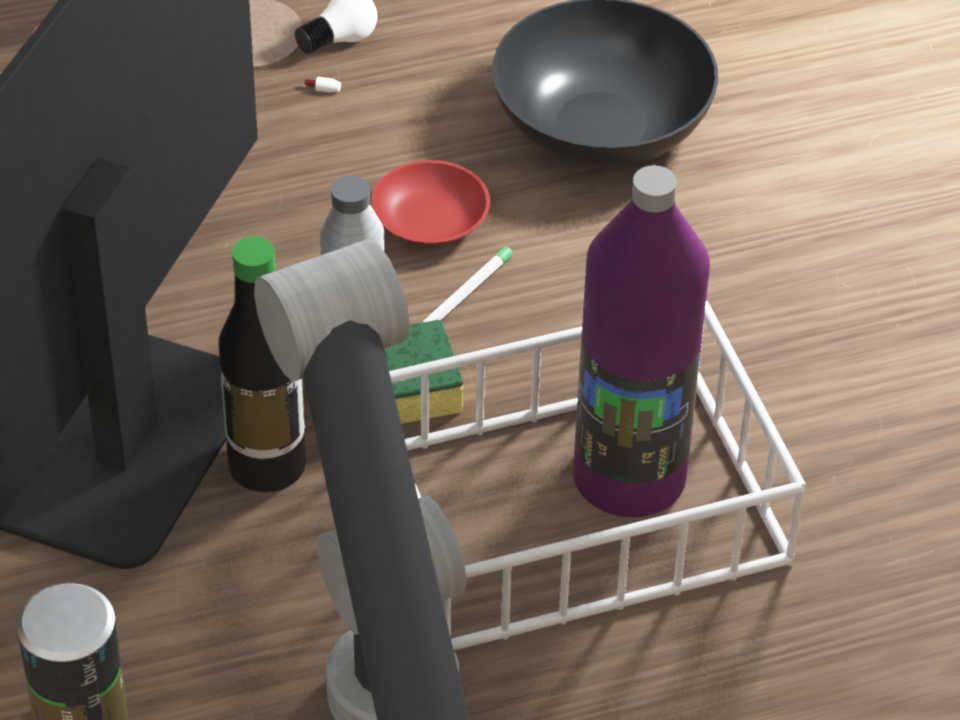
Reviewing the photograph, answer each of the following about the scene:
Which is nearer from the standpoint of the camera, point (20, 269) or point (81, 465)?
point (20, 269)

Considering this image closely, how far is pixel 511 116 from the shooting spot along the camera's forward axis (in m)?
2.287

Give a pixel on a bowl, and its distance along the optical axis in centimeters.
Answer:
[604, 80], 239.3 centimeters

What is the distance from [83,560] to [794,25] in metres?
0.856

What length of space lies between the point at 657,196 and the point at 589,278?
9.3 centimetres

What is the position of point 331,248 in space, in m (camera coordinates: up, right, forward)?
(0.087, -0.115, 2.101)

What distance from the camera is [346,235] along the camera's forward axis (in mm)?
2091

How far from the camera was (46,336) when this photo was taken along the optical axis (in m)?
1.922

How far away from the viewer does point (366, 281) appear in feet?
5.689

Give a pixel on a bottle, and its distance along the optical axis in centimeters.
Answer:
(640, 352), 192.7 centimeters

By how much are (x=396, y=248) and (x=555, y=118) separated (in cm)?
20.8

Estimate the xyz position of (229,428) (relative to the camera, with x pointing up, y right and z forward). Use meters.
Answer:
(-0.052, -0.189, 2.039)

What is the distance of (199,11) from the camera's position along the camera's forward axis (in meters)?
2.021

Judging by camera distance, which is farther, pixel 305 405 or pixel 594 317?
pixel 305 405

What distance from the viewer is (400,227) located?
2265 mm

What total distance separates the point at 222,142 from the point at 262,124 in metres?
0.215

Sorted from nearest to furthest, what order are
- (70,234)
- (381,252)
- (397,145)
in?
1. (381,252)
2. (70,234)
3. (397,145)

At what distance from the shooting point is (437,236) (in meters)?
2.260

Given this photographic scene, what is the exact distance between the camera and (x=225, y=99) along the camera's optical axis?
2124 mm
